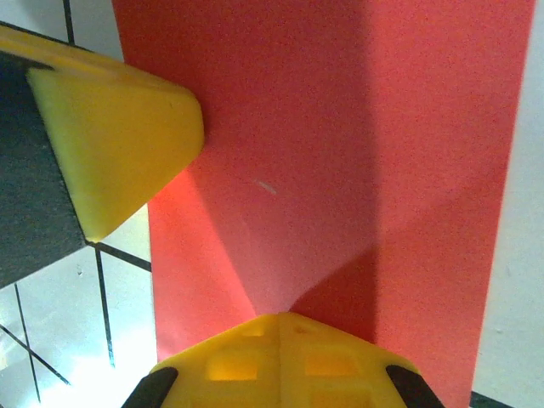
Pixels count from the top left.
How far away does the red sheet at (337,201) sit from the point where this was shot, in inches? -> 3.0
How far left/right must the TCP travel to sit in line with the red sheet, in inches? Count right as positive. -> 0.5
